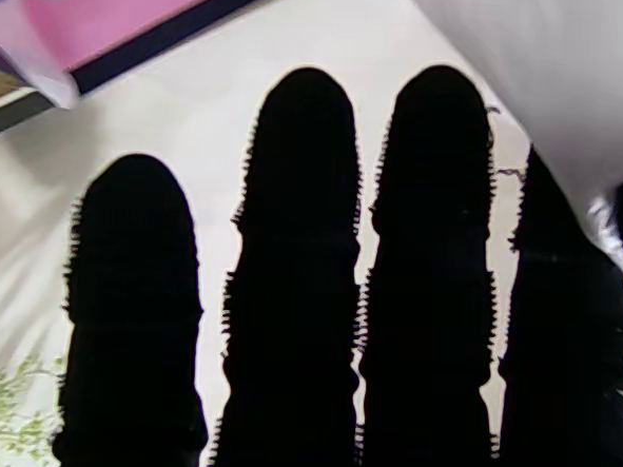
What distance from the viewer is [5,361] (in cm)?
55.1

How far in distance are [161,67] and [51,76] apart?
1.041 ft

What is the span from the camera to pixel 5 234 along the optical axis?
0.556 metres

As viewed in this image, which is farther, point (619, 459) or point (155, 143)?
point (155, 143)

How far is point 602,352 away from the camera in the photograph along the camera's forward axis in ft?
0.304

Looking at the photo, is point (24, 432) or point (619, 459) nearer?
point (619, 459)

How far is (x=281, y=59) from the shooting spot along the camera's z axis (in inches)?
24.63

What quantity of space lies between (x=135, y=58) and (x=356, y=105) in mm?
341

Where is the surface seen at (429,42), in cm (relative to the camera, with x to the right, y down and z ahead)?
(13.9, -22.5, 66.3)

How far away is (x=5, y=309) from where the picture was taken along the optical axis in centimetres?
55.3

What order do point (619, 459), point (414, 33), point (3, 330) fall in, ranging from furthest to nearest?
point (414, 33), point (3, 330), point (619, 459)

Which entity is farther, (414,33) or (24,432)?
(414,33)

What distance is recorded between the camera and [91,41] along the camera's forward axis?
323mm

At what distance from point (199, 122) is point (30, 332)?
0.244 metres

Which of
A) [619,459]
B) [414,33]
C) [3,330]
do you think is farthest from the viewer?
[414,33]

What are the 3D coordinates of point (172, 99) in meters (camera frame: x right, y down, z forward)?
(-0.132, -0.132, 0.597)

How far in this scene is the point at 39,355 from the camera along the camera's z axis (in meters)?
0.559

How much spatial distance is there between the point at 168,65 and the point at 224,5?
0.286 metres

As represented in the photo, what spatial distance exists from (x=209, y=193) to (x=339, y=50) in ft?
0.696

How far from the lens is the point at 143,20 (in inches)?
12.85

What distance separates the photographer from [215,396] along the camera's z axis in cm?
59.7

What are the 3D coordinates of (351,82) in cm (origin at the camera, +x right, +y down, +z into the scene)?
(4.6, -16.7, 64.1)

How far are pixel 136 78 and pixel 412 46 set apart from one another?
0.297m
